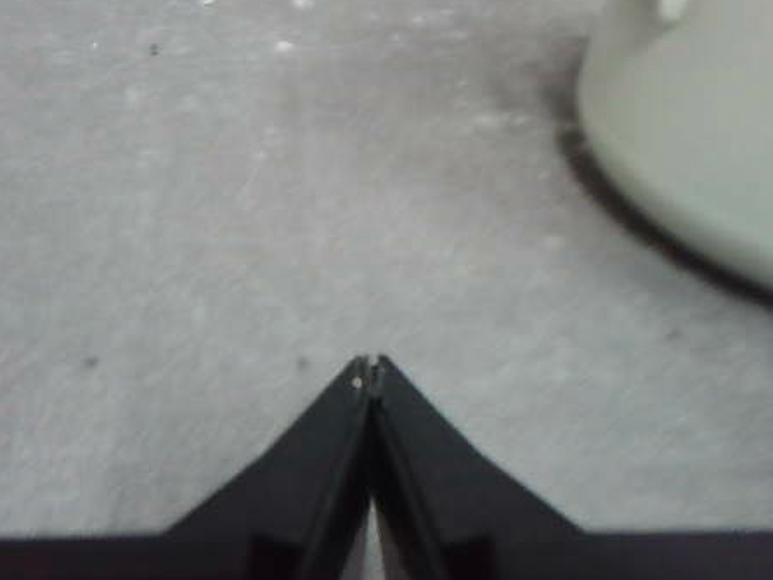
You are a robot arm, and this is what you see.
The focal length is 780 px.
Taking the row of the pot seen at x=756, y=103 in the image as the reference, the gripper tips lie below it.
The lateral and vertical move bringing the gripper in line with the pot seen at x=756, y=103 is 6in to the right and 0in up.
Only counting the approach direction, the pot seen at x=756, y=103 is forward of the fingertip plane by 7in.
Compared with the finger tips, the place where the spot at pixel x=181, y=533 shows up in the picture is lower.
